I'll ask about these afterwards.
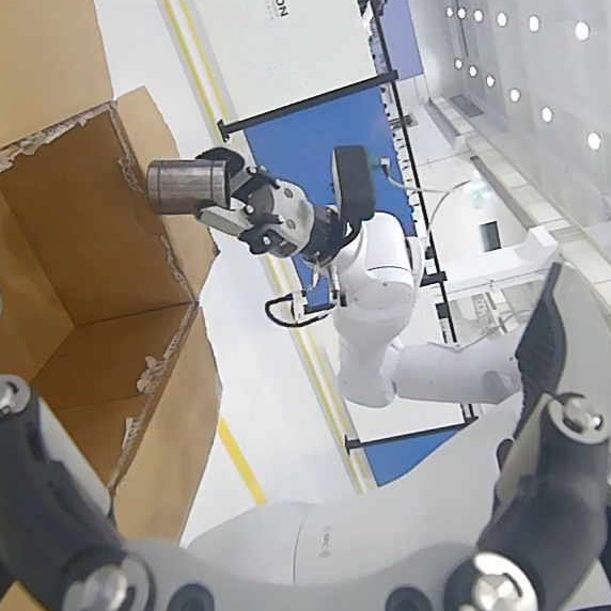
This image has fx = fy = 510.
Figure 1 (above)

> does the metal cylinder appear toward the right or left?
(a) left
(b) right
a
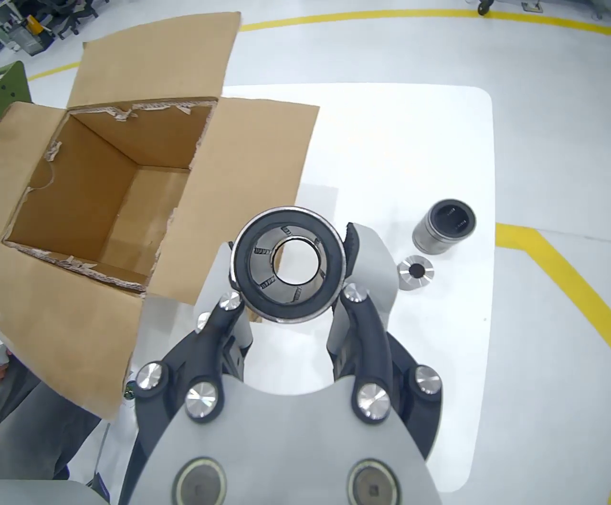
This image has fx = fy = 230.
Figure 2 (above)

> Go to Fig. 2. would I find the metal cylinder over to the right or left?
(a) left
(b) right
b
